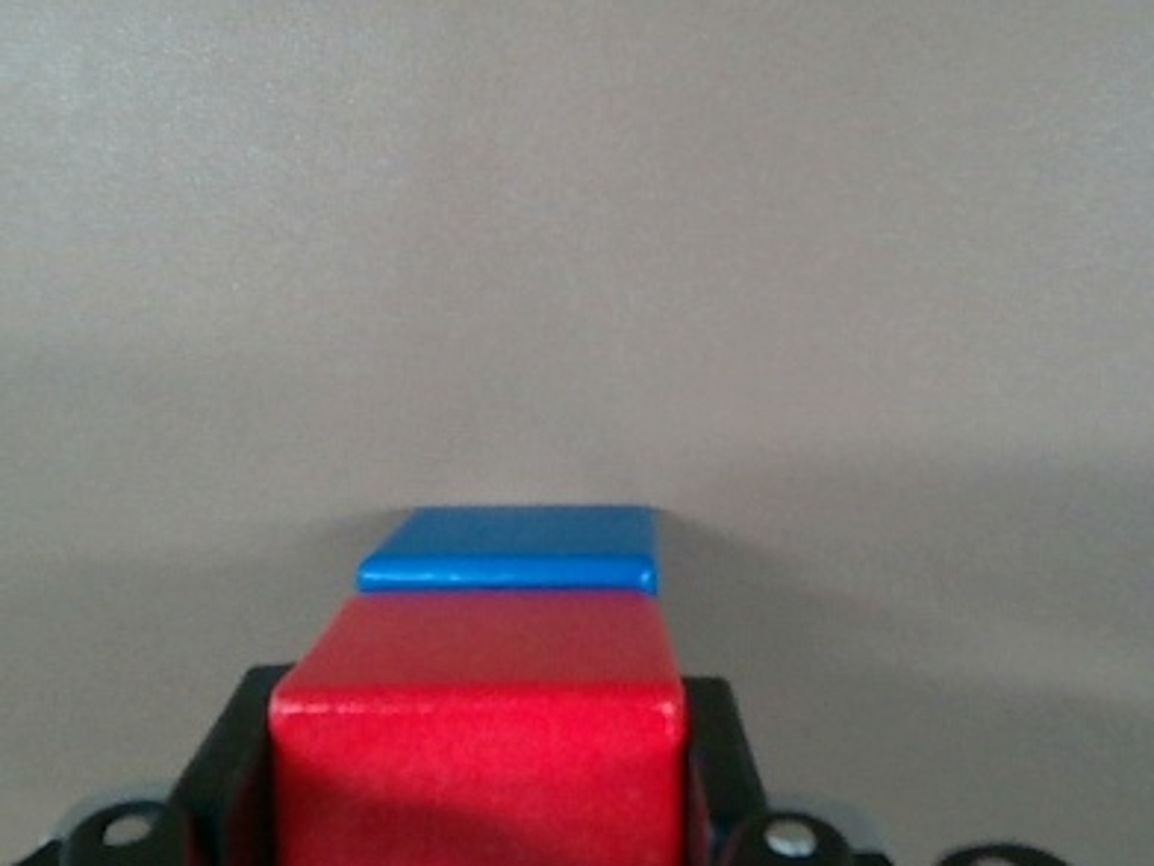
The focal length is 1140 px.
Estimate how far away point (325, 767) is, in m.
0.134
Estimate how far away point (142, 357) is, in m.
0.240
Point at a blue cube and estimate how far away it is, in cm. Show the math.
Pixel: (513, 549)
Edge pixels: (381, 546), (658, 549)
Apparent size = √((658 − 381)² + (549 − 546)²) = 277 px
Actual size ≈ 4.8 cm
Depth = focal length × actual size / apparent size = 1140 × 4.8 / 277 = 19.8 cm
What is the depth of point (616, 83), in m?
0.231
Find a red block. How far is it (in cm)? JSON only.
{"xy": [478, 820], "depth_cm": 13.4}
